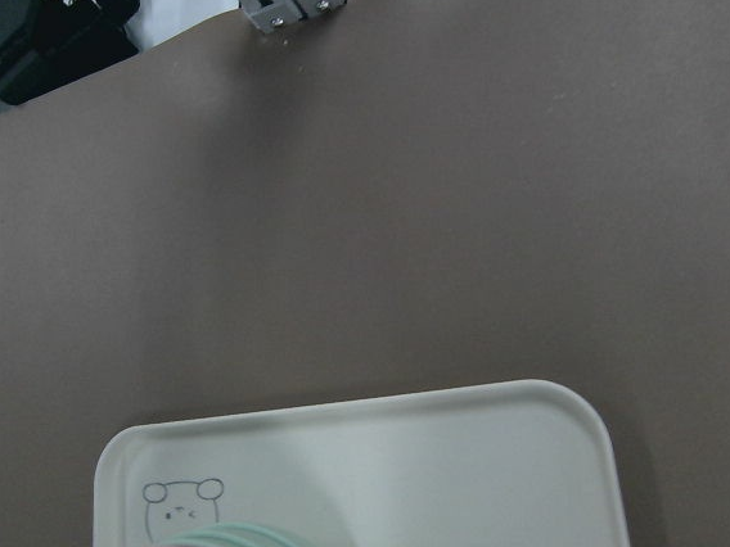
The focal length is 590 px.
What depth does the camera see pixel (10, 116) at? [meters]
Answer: 0.493 meters
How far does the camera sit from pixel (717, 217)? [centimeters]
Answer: 29.1 centimeters
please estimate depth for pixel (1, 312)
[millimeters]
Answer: 451 millimeters
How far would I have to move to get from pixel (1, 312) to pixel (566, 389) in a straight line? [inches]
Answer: 16.2 inches
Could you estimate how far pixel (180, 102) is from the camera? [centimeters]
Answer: 42.7 centimeters
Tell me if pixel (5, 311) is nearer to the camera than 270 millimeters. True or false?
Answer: false
